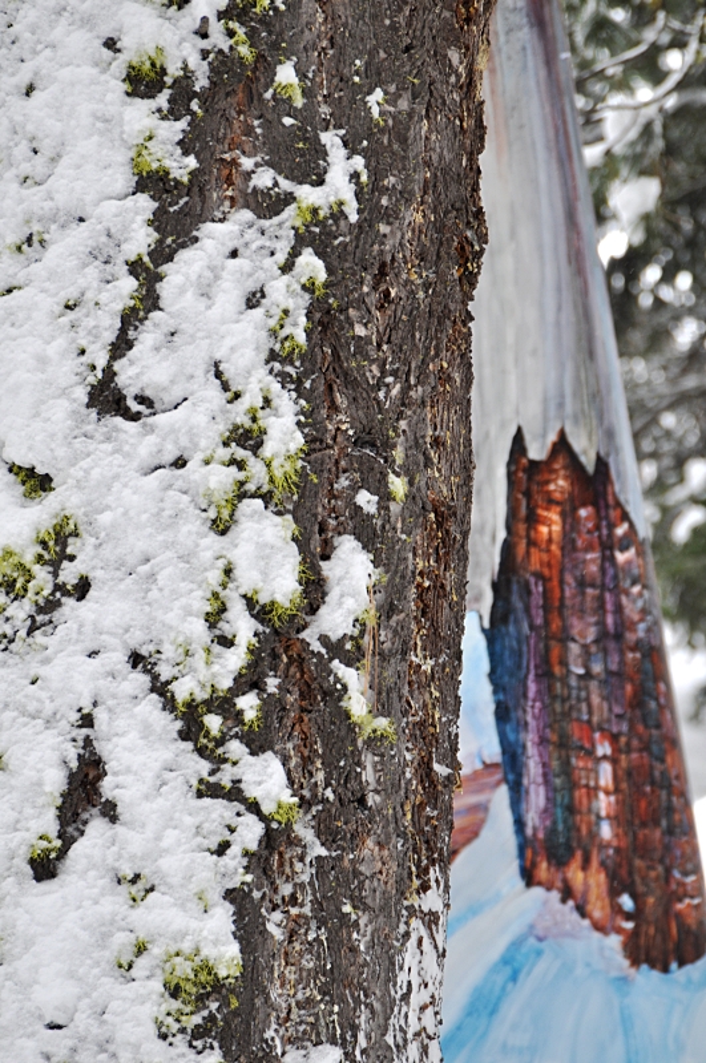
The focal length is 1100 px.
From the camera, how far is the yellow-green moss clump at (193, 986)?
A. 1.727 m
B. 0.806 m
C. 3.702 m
B. 0.806 m

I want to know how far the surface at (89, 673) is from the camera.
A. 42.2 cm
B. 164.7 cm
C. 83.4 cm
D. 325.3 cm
C. 83.4 cm

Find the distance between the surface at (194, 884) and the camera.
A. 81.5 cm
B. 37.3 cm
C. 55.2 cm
A. 81.5 cm

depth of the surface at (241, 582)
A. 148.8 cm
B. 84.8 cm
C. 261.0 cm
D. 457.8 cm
B. 84.8 cm

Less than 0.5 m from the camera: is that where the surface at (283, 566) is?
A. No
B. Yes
A. No

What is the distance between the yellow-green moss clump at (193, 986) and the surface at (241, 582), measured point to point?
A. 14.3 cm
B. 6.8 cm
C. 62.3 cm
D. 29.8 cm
D. 29.8 cm

